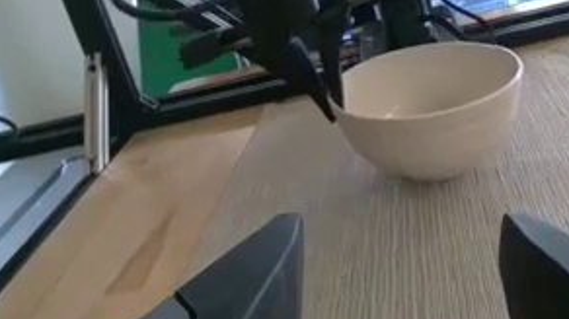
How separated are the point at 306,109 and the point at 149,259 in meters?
0.28

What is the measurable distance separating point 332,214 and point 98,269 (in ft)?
0.62

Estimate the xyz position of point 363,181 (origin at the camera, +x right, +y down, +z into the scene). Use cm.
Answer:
(6.6, 1.8, 51.7)

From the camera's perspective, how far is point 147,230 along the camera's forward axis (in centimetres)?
55.4

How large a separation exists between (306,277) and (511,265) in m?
0.33

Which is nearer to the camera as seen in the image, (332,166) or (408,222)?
(408,222)

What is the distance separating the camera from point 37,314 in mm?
482

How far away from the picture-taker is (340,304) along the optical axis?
1.255 ft

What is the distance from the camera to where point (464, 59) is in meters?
0.52

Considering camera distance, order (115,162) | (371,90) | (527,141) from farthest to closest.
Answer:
(115,162) > (371,90) > (527,141)

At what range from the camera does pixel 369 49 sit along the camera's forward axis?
0.73 metres

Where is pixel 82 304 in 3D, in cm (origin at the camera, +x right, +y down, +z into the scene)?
(-14.2, 10.3, 47.4)

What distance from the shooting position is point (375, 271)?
0.40 metres

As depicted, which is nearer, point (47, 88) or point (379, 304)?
point (379, 304)

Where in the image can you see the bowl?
(435, 104)

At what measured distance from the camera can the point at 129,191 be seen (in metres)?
0.65

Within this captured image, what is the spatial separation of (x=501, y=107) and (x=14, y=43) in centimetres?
327.0

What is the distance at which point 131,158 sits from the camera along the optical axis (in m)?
0.74
